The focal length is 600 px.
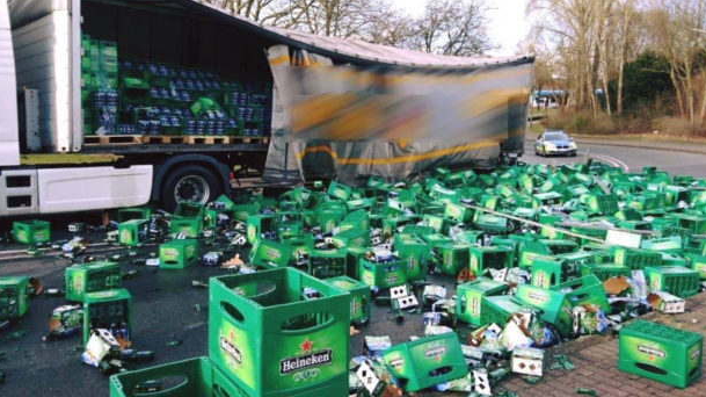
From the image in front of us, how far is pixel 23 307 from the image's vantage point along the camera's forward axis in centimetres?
573

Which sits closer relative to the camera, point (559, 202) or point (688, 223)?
point (688, 223)

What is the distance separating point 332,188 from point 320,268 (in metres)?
5.62

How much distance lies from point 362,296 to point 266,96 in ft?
27.4

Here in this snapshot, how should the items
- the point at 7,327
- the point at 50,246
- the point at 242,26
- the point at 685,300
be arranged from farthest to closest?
1. the point at 242,26
2. the point at 50,246
3. the point at 685,300
4. the point at 7,327

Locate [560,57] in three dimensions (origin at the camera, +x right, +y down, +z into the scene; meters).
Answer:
(17.87, -12.14, 51.13)

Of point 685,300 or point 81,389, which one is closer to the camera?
point 81,389

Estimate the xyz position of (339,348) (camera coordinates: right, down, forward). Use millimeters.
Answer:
(-68, 732, 2924)

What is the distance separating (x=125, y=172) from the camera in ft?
33.6

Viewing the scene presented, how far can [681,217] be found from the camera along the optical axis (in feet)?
33.1

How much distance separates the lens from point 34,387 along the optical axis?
4.33 metres

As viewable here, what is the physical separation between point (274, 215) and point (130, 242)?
239 cm

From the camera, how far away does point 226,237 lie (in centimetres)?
969

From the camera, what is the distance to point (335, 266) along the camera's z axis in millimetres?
7114

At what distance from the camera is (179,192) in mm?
11203

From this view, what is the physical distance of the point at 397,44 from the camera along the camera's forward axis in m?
33.7

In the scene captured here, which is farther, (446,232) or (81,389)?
(446,232)

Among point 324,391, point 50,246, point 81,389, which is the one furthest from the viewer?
point 50,246

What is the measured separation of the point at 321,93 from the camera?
12783 mm

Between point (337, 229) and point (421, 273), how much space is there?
216 centimetres

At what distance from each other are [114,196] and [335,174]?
5045 mm

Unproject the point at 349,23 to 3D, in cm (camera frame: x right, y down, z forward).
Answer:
(-18, -889, 3013)

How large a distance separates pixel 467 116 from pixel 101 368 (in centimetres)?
1320
